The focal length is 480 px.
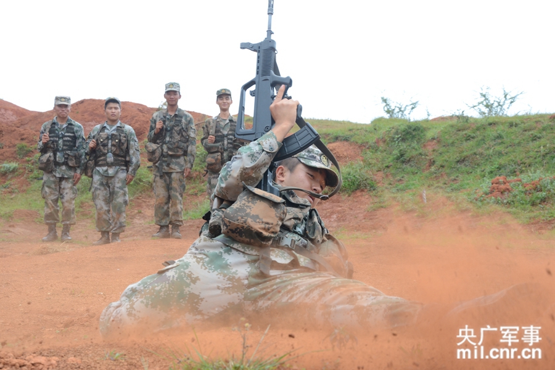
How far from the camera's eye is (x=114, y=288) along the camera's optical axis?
428 cm

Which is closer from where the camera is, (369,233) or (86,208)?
(369,233)

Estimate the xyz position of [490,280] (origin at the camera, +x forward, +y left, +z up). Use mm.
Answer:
(3238, -1445, -646)

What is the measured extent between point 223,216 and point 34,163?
1598 centimetres

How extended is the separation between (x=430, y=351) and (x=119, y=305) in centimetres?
160

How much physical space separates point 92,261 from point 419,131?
30.9 ft

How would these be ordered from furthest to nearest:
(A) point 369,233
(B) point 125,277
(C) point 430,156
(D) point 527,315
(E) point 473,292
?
1. (C) point 430,156
2. (A) point 369,233
3. (B) point 125,277
4. (E) point 473,292
5. (D) point 527,315

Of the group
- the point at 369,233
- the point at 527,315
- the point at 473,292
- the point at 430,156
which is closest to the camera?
the point at 527,315

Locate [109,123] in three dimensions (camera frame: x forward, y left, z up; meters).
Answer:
(8.05, 2.83, 1.03)

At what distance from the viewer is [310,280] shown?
2.40 m

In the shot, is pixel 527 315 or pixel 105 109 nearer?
pixel 527 315

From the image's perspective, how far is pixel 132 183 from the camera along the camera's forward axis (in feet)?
48.1

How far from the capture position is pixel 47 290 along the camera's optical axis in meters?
4.17

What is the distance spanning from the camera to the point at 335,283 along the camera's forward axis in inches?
91.9

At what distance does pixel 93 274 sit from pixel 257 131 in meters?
2.87

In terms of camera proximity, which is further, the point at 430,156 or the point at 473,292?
the point at 430,156

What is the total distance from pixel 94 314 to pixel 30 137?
1735 cm

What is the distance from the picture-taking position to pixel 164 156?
816 cm

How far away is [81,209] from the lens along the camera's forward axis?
1314 centimetres

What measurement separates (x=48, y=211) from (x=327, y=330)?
769 cm

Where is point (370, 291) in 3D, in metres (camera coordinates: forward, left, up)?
(2.26, -0.44, -0.51)

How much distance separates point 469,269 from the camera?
396cm

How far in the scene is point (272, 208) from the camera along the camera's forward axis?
253 centimetres
